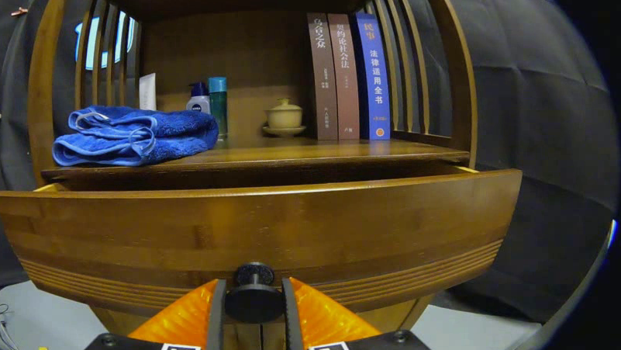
Q: Do you have the folded blue towel in sight?
A: yes
Q: depth from camera for the surface at (229, 169)
A: ~22.3 cm
Q: I want to know how far the small lidded ceramic cup is from the camera.
A: ~46.1 cm
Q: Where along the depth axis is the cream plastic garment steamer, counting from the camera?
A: I don't see the cream plastic garment steamer anywhere in the frame.
Q: How far from the camera would you say the slatted side panel located at (402, 58) is?
A: ~38.1 cm
Q: Which has the larger depth value, the drawer located at (258, 227) or the surface at (425, 162)?
A: the surface at (425, 162)
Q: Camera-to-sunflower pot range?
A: I don't see a sunflower pot.
